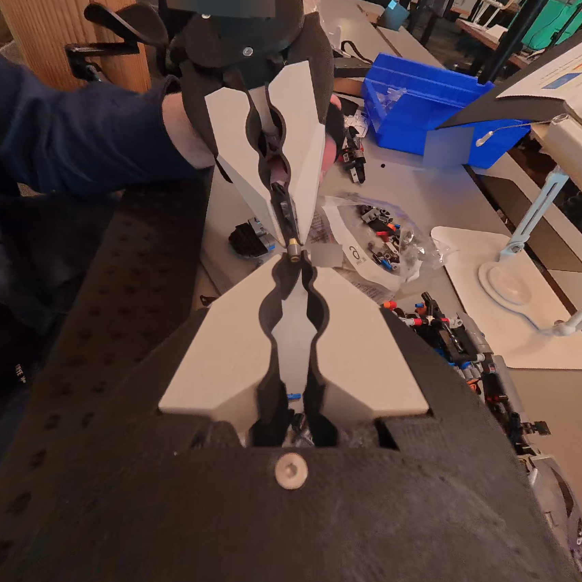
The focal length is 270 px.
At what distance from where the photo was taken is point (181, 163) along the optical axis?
29.7 cm

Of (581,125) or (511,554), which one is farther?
(581,125)

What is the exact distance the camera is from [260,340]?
0.082 metres

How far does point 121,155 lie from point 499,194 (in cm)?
64.6

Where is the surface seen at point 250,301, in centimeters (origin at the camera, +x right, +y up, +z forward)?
(-1.4, -0.3, 9.7)

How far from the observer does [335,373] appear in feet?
0.239

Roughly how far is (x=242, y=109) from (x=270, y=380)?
5.94 inches

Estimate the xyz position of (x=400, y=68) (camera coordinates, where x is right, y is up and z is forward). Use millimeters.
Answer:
(245, 499, 589)

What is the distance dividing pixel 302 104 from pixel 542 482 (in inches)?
12.15

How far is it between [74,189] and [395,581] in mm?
432

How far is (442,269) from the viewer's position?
0.382m

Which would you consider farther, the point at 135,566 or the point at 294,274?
the point at 294,274

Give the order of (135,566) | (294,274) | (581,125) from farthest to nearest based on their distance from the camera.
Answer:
(581,125), (294,274), (135,566)

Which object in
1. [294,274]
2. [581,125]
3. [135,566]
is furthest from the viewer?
[581,125]

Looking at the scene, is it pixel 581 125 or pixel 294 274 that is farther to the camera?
pixel 581 125

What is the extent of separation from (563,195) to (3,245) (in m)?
2.340

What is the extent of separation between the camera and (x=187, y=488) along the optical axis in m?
0.049

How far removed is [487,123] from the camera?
0.493 metres

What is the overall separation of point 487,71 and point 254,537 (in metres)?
1.279

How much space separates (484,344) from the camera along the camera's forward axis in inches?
10.43

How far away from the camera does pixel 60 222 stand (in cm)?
37.9

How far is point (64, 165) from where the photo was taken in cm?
29.9

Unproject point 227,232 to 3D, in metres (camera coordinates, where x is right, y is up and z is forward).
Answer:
(-0.079, 0.076, 0.342)
